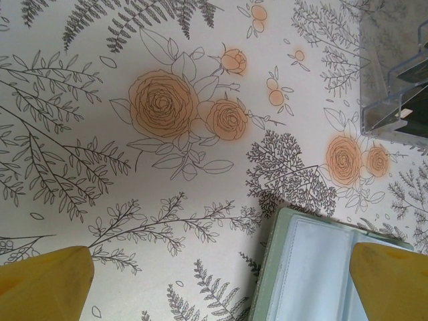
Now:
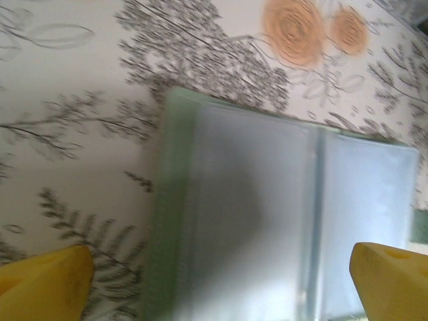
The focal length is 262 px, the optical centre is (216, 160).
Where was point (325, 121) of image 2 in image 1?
[357, 224]
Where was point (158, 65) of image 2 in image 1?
[264, 184]
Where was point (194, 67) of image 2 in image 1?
[283, 186]
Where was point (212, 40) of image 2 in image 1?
[296, 168]
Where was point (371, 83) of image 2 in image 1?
[389, 197]
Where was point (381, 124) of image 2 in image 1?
[394, 227]
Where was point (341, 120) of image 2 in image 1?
[367, 224]
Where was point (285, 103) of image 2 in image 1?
[333, 210]
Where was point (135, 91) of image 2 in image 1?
[250, 201]
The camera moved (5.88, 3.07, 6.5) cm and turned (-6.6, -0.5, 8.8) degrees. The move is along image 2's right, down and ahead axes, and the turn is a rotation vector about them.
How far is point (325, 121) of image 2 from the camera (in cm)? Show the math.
In image 1: (357, 224)
Lens distortion: small
With the camera's turn undone = (357, 224) rotated by (6.6, 0.5, -8.8) degrees = (363, 171)
Disparity in y = 171 - 121 = 50 px
Pixels from centre = 171 - 160 = 11 px
Depth = (focal length * move down - pixels from centre * move ahead) / disparity = (262 * 3.07 - 11 * 6.5) / 50 = (804.34 - 71.5) / 50 = 732.84 / 50 = 14.7 cm
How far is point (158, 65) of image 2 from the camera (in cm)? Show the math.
In image 1: (264, 184)
Lens distortion: small
With the camera's turn undone = (264, 184) rotated by (6.6, 0.5, -8.8) degrees = (267, 146)
Disparity in x = 267 - 158 = 109 px
Pixels from centre = 267 - 216 = 51 px
Depth = (focal length * move right - pixels from centre * move ahead) / disparity = (262 * 5.88 - 51 * 6.5) / 109 = (1540.56 - 331.5) / 109 = 1209.06 / 109 = 11.1 cm
